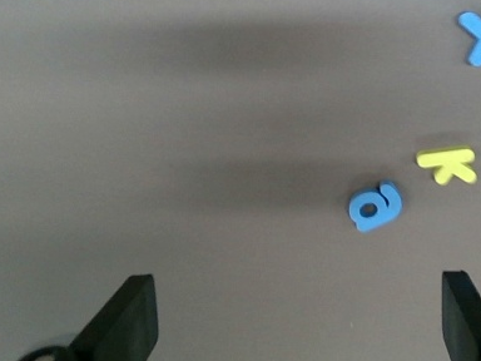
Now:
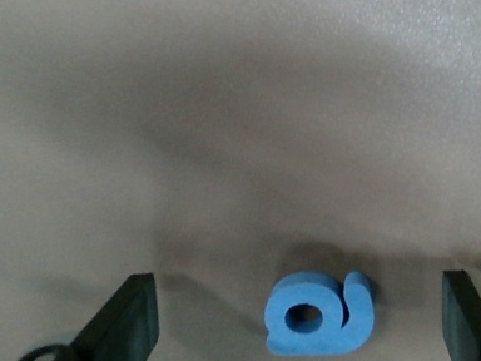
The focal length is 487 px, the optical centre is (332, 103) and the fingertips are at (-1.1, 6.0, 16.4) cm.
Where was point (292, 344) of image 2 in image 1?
[368, 223]
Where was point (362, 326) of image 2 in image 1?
[396, 203]
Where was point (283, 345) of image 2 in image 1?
[364, 225]
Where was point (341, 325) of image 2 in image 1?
[386, 206]
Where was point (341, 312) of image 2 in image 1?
[384, 200]
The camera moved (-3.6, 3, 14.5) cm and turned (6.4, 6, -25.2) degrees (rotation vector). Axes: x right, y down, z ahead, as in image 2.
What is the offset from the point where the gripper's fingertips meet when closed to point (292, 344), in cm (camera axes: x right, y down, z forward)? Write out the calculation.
In image 1: (368, 223)
Lens distortion: small
Without the rotation = (368, 223) rotated by (-6.4, -6, 25.2) degrees = (250, 274)
Parallax in y = 274 - 344 = -70 px
Pixels from centre = 274 - 103 = 171 px
Depth = (focal length · move down - pixels from centre · move ahead) / parallax = (487 · 3 - 171 · 14.5) / (-70) = (1461 - 2479.5) / (-70) = -1018.5 / (-70) = 14.6 cm
Right of the camera = (x - centre x) · depth / focal length = (292 - 332) · 14.6 / 487 = -1.2 cm
Down from the camera = (y - centre y) · depth / focal length = (344 - 103) · 14.6 / 487 = 7.2 cm
Offset = (right, down, depth) - fingertips = (-1.2, 7.2, 14.6) - (-1.1, 6.0, 16.4) = (-0.1, 1.2, -1.8) cm
Is that point where the fingertips would close? maybe
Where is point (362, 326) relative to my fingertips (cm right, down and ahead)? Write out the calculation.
In image 1: (396, 203)
Lens distortion: small
Without the rotation = (396, 203) rotated by (-6.4, -6, 25.2) degrees = (286, 266)
Parallax in x = 286 - 362 = -76 px
Pixels from centre = 286 - 332 = -46 px
Depth = (focal length · move right - pixels from centre · move ahead) / parallax = (487 · (-3.6) - (-46) · 14.5) / (-76) = (-1753.2 - (-667)) / (-76) = -1086.2 / (-76) = 14.3 cm
Right of the camera = (x - centre x) · depth / focal length = (362 - 332) · 14.3 / 487 = 0.9 cm
Down from the camera = (y - centre y) · depth / focal length = (326 - 103) · 14.3 / 487 = 6.5 cm
Offset = (right, down, depth) - fingertips = (0.9, 6.5, 14.3) - (-1.1, 6.0, 16.4) = (2.0, 0.5, -2.1) cm
Is that point where the fingertips would close? yes
